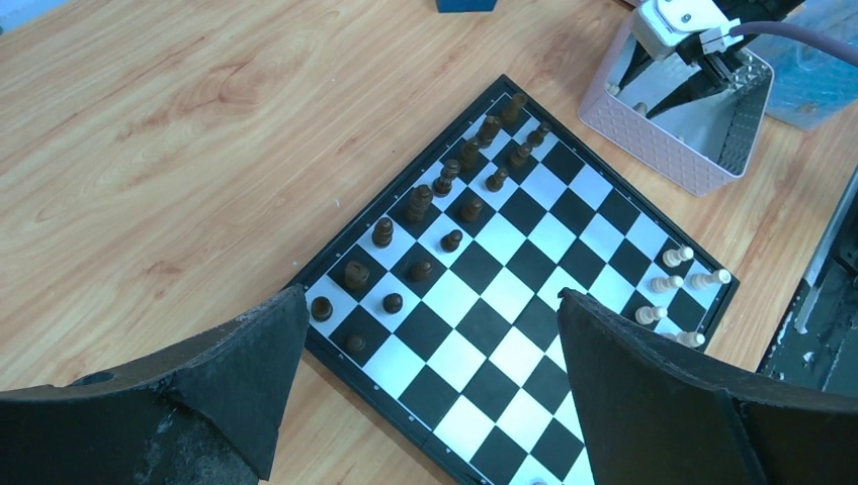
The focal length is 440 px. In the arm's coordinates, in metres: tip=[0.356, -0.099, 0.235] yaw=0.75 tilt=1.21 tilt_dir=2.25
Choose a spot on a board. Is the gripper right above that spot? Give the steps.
Board: at (454, 366)
Going straight down, the gripper lands at: (388, 348)
Gap right in the image ~ 0.054 m
Gap up in the image ~ -0.013 m
Image right, in the arm's axes = (cos(yaw), sin(yaw)) = (cos(0.75), sin(0.75)) = (0.732, 0.682)
Image up, in the arm's axes = (-sin(yaw), cos(yaw)) = (-0.682, 0.732)
Move = gap right * image right + gap up * image up = 0.054 * (0.732, 0.682) + (-0.013) * (-0.682, 0.732) = (0.048, 0.027) m
New position = tip + move = (0.356, -0.099) + (0.048, 0.027) = (0.404, -0.072) m
Distance to move = sqrt(0.048**2 + 0.027**2) = 0.055 m
Lined up (within 0.02 m)? 0.055 >= 0.02, so no
